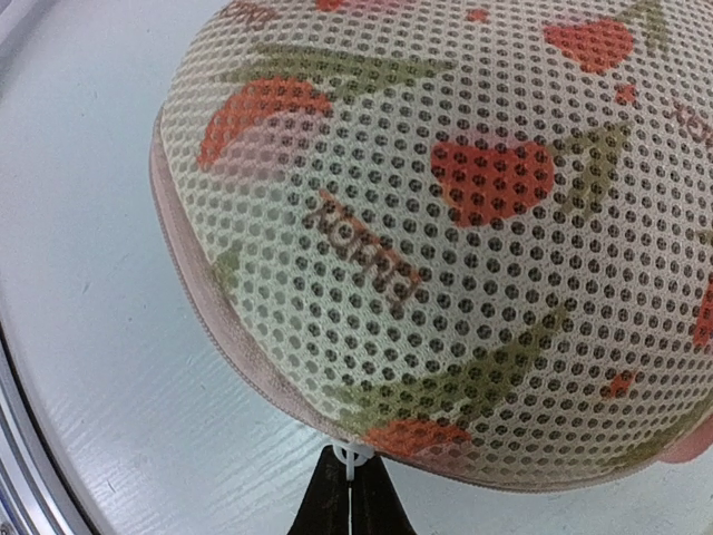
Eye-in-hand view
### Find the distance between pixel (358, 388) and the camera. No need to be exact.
3 in.

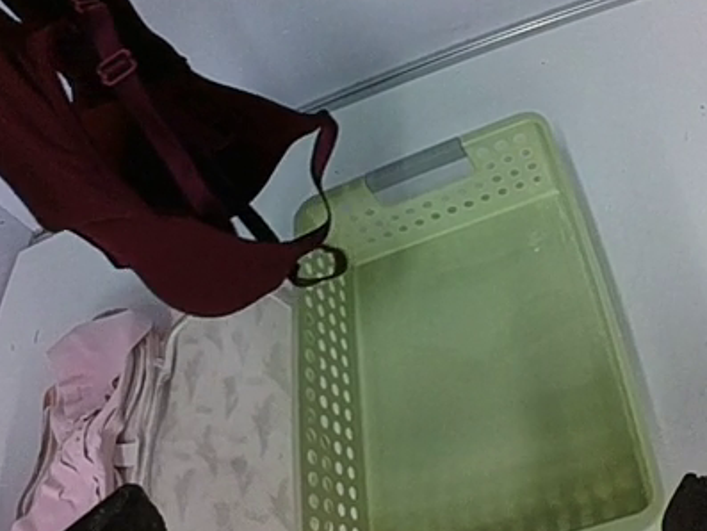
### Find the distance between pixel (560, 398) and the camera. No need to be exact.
15 in.

